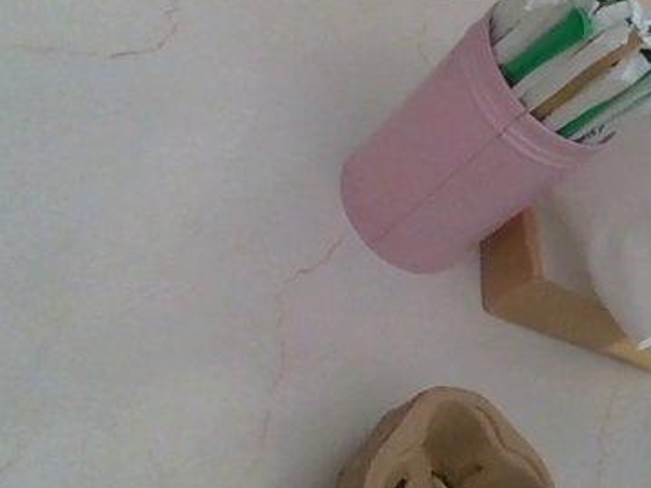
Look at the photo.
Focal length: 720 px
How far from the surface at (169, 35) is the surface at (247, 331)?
Approximately 20.5 centimetres.
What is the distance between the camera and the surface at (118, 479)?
Approximately 33.7 centimetres.
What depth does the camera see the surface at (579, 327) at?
Approximately 50.6 centimetres.
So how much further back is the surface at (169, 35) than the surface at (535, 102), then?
Approximately 12.7 centimetres.
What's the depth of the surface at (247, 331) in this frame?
Approximately 40.5 centimetres.
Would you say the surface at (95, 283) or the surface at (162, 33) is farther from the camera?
The surface at (162, 33).
